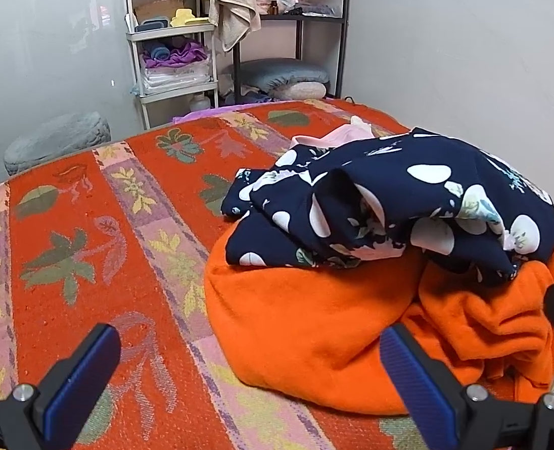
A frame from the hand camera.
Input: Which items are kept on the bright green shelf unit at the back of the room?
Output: The shelf unit at the back is not bright green; the one holding folded items is white.
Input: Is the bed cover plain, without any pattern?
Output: No, it has a floral pattern.
Input: I'm trying to tell which is farther from the camera, the navy floral garment seen at column 397, row 206 or point column 319, row 118.
Output: point column 319, row 118
Input: Find the distance between the point seen at column 58, row 145 and the camera. In cm, please.
Output: 65.0 centimeters
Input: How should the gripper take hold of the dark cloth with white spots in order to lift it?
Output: Pinch a raised fold, then lift gently.
